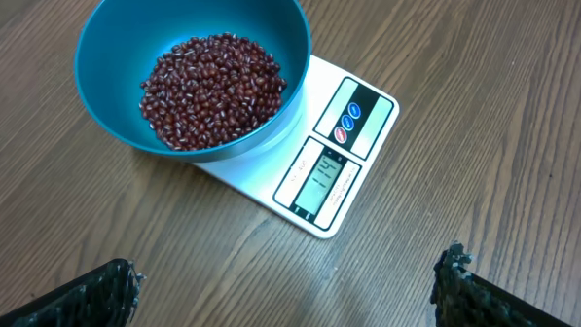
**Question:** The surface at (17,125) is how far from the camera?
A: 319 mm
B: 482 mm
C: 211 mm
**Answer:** A

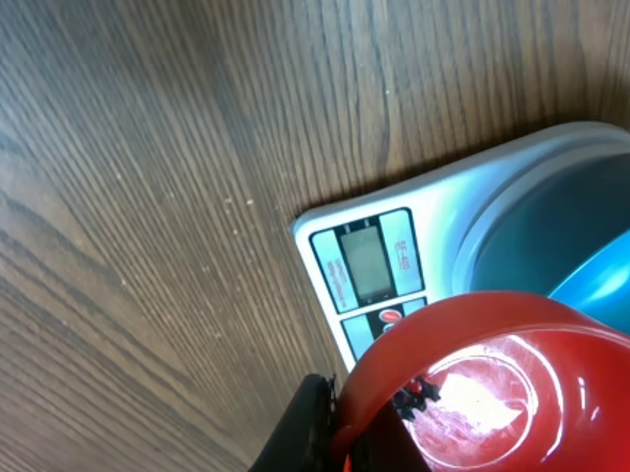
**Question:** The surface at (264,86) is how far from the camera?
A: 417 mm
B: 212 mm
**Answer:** B

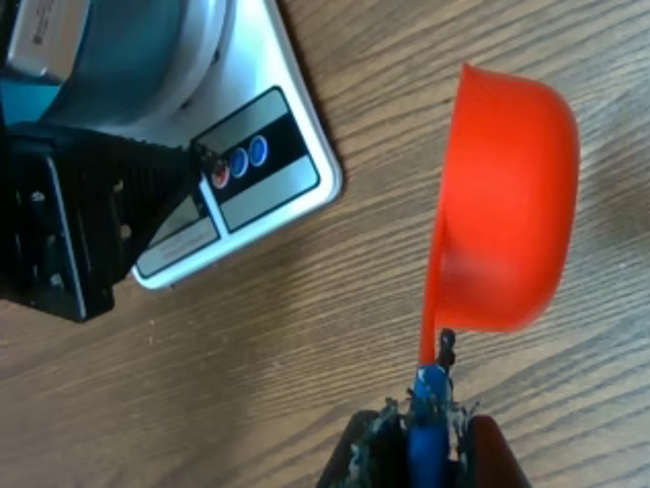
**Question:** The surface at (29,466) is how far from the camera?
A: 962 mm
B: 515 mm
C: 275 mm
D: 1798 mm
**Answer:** B

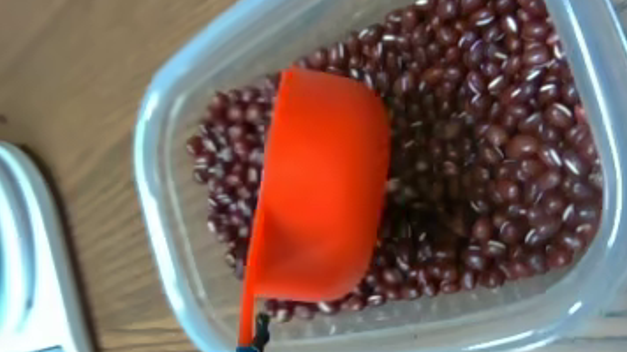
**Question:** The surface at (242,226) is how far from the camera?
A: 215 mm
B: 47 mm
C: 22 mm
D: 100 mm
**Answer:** A

